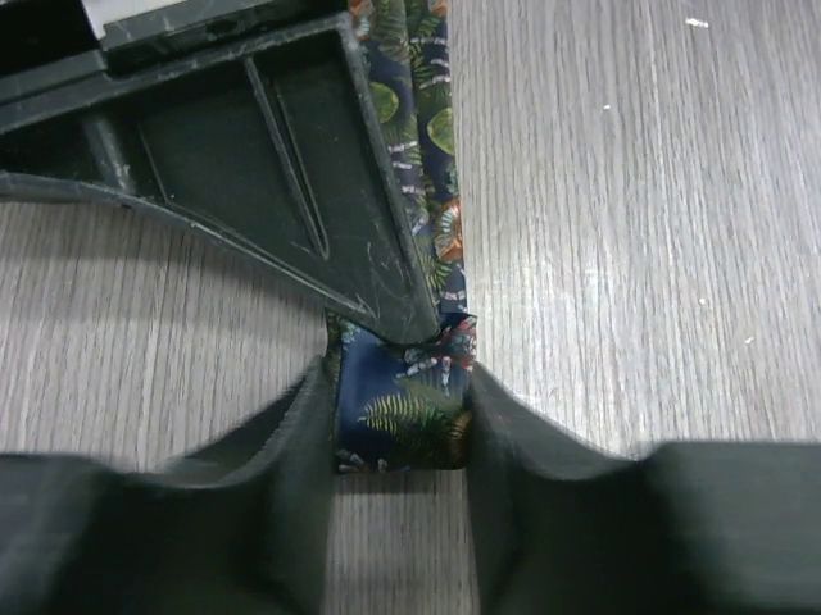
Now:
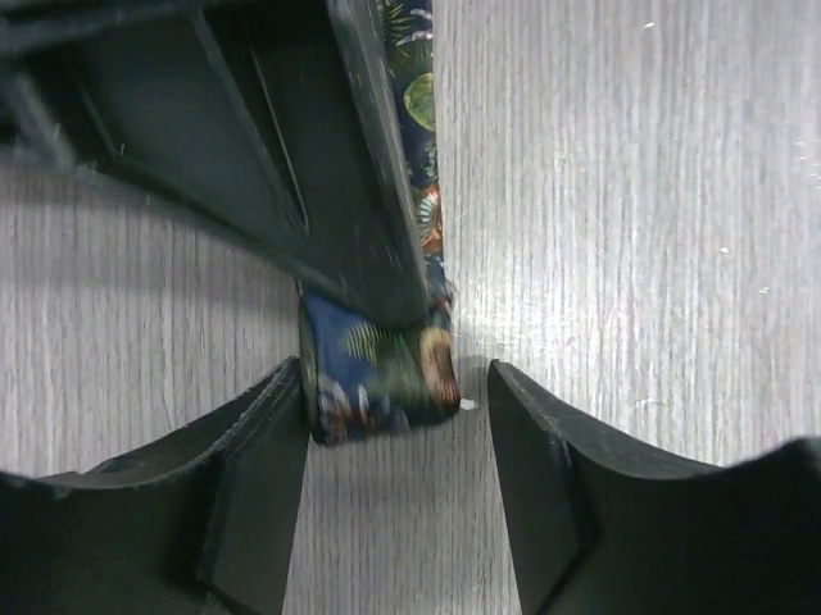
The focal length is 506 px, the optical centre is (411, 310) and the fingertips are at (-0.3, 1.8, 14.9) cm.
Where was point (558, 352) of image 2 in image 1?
[542, 403]
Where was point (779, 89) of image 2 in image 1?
[732, 158]
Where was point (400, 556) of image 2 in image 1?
out of view
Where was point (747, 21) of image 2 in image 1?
[694, 104]
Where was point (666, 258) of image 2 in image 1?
[645, 308]
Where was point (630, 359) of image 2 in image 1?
[618, 410]
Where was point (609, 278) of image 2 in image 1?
[590, 328]
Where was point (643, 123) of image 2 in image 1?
[609, 187]
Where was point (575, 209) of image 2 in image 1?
[551, 264]
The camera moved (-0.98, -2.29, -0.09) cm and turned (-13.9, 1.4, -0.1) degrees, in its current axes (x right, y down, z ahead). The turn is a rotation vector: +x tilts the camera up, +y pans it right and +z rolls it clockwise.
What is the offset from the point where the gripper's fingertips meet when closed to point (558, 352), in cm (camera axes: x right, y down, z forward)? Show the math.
In image 1: (542, 403)
Lens distortion: small
Without the rotation = (542, 403) rotated by (13.9, -1.4, 0.1) degrees = (527, 279)
Shift in y = 279 - 352 = -73 px
Pixels from centre = 279 - 310 = -31 px
Depth = (focal length * move down - pixels from centre * move ahead) / shift = (506 * (-2.29) - (-31) * (-0.09)) / (-73) = (-1158.74 - 2.79) / (-73) = -1161.53 / (-73) = 15.9 cm
Right of the camera = (x - centre x) * depth / focal length = (558 - 411) * 15.9 / 506 = 4.6 cm
Down from the camera = (y - centre y) * depth / focal length = (352 - 310) * 15.9 / 506 = 1.3 cm
Offset = (right, down, depth) - fingertips = (4.6, 1.3, 15.9) - (-0.3, 1.8, 14.9) = (4.9, -0.5, 1.0) cm
Between the fingers? maybe
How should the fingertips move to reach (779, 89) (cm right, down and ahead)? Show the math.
In image 1: (732, 158)
Lens distortion: small
Without the rotation = (732, 158) rotated by (13.9, -1.4, 0.1) degrees = (750, 15)
Shift in y = 15 - 89 = -74 px
Pixels from centre = 15 - 310 = -295 px
Depth = (focal length * move down - pixels from centre * move ahead) / shift = (506 * (-2.29) - (-295) * (-0.09)) / (-74) = (-1158.74 - 26.55) / (-74) = -1185.29 / (-74) = 16.0 cm
Right of the camera ≈ 11.8 cm
Down from the camera ≈ -7.2 cm
Offset = (right, down, depth) - fingertips = (11.8, -7.2, 16.0) - (-0.3, 1.8, 14.9) = (12.1, -9.0, 1.1) cm
Between the fingers? no
